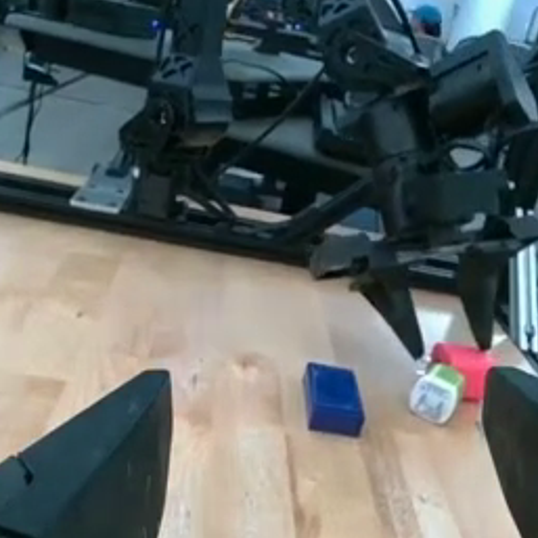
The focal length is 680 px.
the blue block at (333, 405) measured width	3.6 cm
